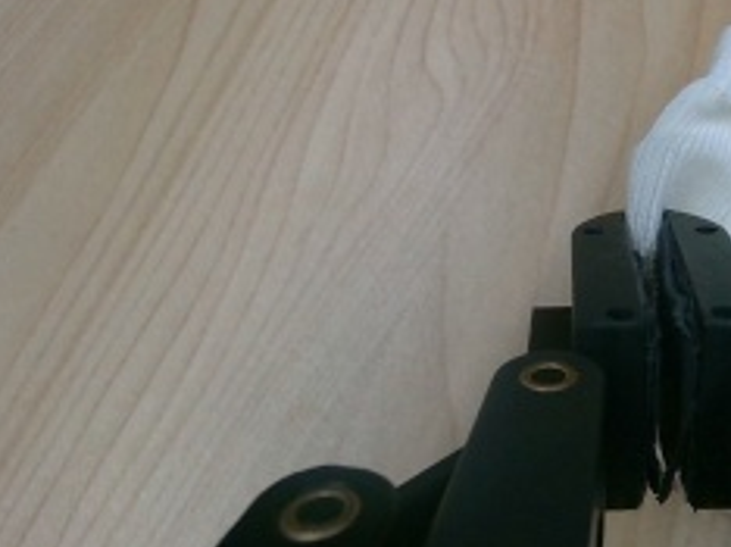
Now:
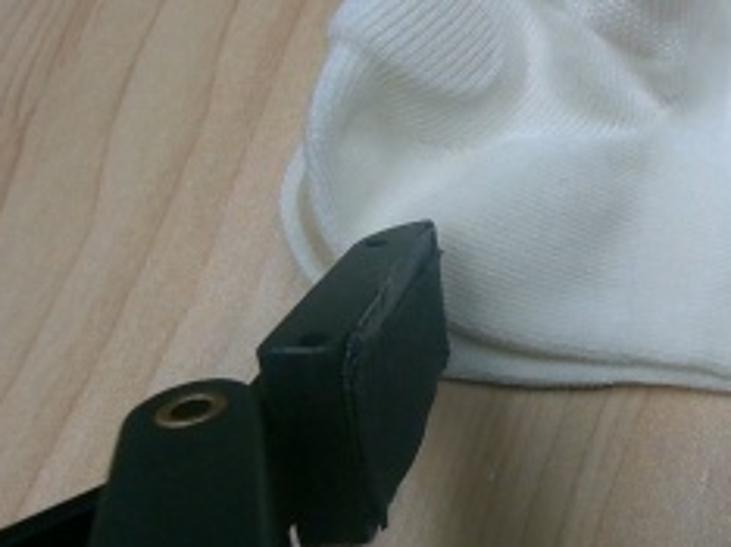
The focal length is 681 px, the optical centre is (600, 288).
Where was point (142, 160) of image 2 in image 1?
[669, 9]
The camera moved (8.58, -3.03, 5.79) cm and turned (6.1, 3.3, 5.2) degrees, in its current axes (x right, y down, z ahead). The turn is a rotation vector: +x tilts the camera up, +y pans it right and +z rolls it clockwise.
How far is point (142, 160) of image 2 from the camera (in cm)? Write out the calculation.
In image 1: (669, 9)
Lens distortion: small
With the camera's turn undone = (669, 9) rotated by (-6.1, -3.3, -5.2) degrees = (606, 88)
Disparity in x = 606 − 142 = 464 px
Pixels from centre = 606 − 600 = 6 px
Depth = (focal length × move right − pixels from centre × move ahead) / disparity = (681 × 8.58 − 6 × 5.79) / 464 = (5842.98 − 34.74) / 464 = 5808.24 / 464 = 12.5 cm
